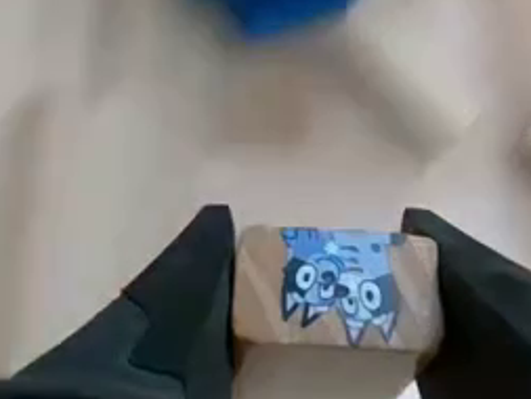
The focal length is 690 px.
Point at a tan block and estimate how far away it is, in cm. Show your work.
Pixel: (336, 299)
Endpoints: (236, 338), (439, 338)
Size in the image = 439 − 236 = 203 px
Actual size ≈ 2.4 cm
Depth = focal length × actual size / size in the image = 690 × 2.4 / 203 = 8.2 cm
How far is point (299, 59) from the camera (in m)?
0.328
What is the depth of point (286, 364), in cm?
8.4
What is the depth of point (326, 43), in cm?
33.3
